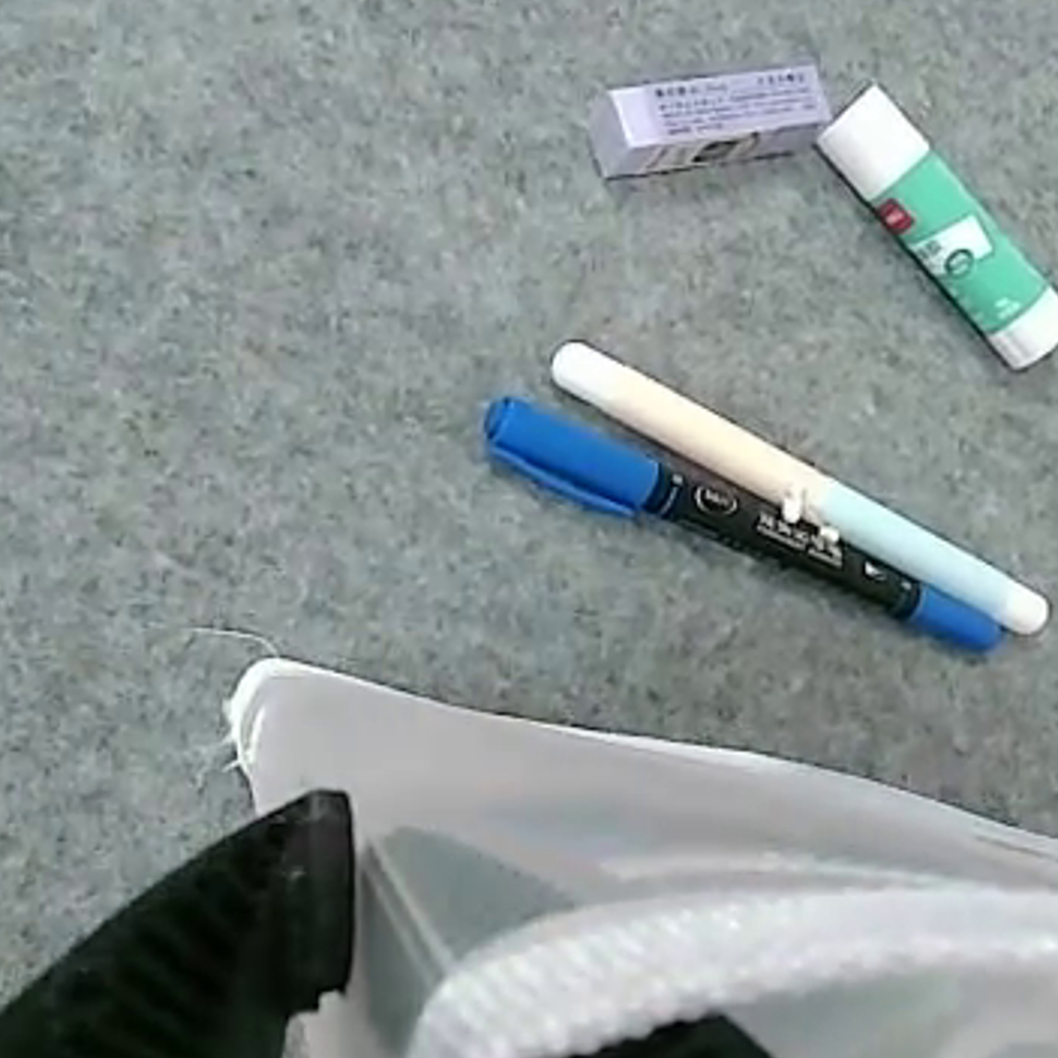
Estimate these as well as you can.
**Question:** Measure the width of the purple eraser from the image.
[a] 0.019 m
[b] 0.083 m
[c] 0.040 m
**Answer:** a

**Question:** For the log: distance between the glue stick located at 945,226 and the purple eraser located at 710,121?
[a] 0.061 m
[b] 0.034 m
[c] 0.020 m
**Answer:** a

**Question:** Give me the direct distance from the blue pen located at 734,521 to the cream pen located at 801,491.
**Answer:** 0.016 m

